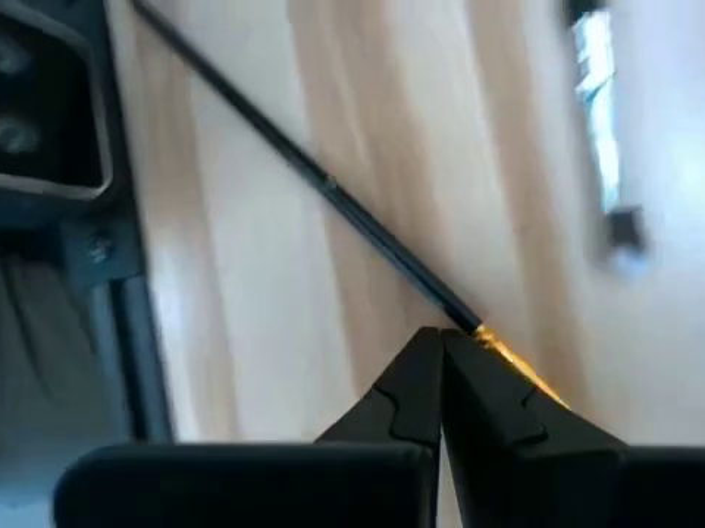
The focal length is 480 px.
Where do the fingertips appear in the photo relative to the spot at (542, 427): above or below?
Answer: above
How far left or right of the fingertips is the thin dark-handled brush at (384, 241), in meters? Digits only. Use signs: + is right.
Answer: -0.013
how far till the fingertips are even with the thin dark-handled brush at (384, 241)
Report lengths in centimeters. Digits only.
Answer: 1.2
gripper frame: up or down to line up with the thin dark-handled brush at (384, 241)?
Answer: up
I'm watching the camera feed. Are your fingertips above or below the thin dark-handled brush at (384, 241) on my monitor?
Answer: below
